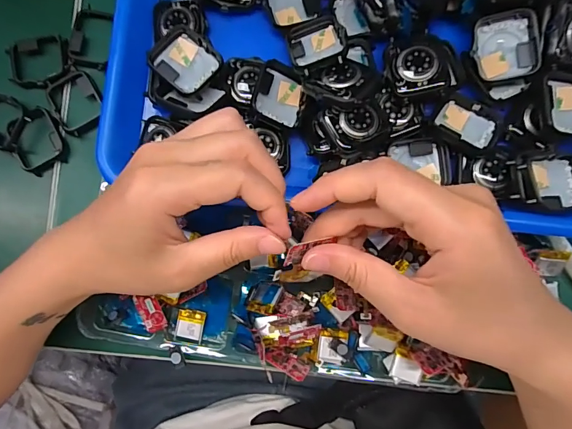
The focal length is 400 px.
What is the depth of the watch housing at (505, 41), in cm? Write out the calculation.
Endpoints: (505, 11), (505, 80)
Real size: about 4.5 cm
Apparent size = 80 - 11 = 69 px
Distance from the camera = focal length * real size / apparent size = 400 * 4.5 / 69 = 26.1 cm
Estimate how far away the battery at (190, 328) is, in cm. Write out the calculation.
Endpoints: (192, 309), (186, 340)
Real size: about 2.2 cm
Apparent size = sqrt((192 - 186)^2 + (340 - 309)^2) = 32 px
Distance from the camera = focal length * real size / apparent size = 400 * 2.2 / 32 = 27.5 cm
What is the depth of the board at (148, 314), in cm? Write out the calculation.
Endpoints: (143, 296), (158, 332)
Real size: about 2.7 cm
Apparent size = sqrt((158 - 143)^2 + (332 - 296)^2) = 39 px
Distance from the camera = focal length * real size / apparent size = 400 * 2.7 / 39 = 27.7 cm
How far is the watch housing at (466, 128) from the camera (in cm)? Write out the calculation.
Endpoints: (438, 109), (496, 142)
Real size: about 4.4 cm
Apparent size = sqrt((496 - 438)^2 + (142 - 109)^2) = 67 px
Distance from the camera = focal length * real size / apparent size = 400 * 4.4 / 67 = 26.3 cm
